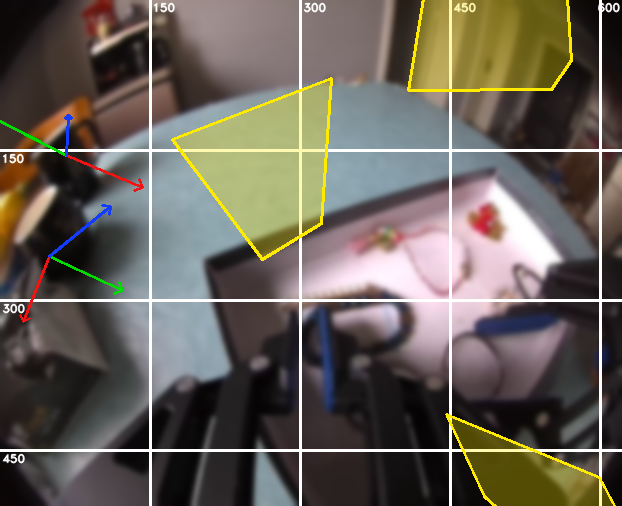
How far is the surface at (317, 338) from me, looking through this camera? 13.6 cm
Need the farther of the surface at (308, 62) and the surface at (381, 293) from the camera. the surface at (308, 62)
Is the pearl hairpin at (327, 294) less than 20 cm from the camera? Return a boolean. true
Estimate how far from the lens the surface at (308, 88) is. 41.0 cm
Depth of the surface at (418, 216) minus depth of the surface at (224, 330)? 8.3 cm
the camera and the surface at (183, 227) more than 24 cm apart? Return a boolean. false
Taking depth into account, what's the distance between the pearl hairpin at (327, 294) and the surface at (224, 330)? 7.0 cm
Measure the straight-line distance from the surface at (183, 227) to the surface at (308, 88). 40.8 cm
